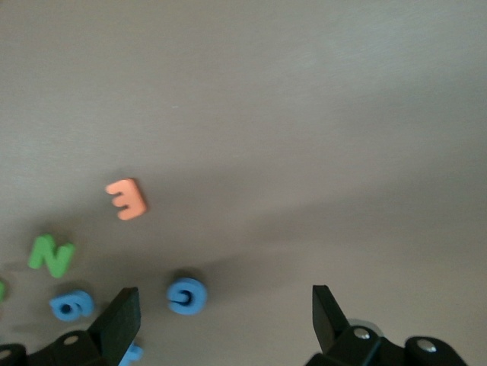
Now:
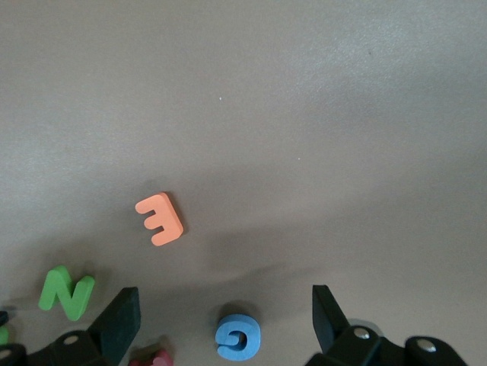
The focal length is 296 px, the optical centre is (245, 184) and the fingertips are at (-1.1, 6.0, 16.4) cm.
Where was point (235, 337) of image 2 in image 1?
[184, 295]
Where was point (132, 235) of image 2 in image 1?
[102, 211]
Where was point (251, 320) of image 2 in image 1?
[198, 283]
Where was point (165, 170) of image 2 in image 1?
[133, 161]
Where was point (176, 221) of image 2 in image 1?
[140, 201]
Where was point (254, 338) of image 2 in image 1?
[200, 297]
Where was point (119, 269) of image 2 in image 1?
[93, 238]
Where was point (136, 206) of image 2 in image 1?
[106, 188]
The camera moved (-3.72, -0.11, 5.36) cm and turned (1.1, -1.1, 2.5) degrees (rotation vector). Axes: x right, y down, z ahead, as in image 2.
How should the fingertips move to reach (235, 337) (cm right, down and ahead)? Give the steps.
Match in image 1: (184, 295)
Lens distortion: small
Corrected for the turn = (184, 295) rotated by (-1.1, 1.1, -2.5) degrees = (194, 304)
Parallax in x = 194 − 235 = -41 px
Pixels from centre = 194 − 245 = -51 px
Depth = (focal length × move right − pixels from centre × move ahead) ÷ parallax = (296 × (-3.72) − (-51) × 5.36) ÷ (-41) = (-1101.12 − (-273.36)) ÷ (-41) = -827.76 ÷ (-41) = 20.2 cm
Right of the camera = (x − centre x) × depth ÷ focal length = (235 − 245) × 20.2 ÷ 296 = -0.7 cm
Down from the camera = (y − centre y) × depth ÷ focal length = (337 − 184) × 20.2 ÷ 296 = 10.4 cm
Offset = (right, down, depth) − fingertips = (-0.7, 10.4, 20.2) − (-1.1, 6.0, 16.4) = (0.4, 4.4, 3.8) cm
Is that point where the fingertips would close? no
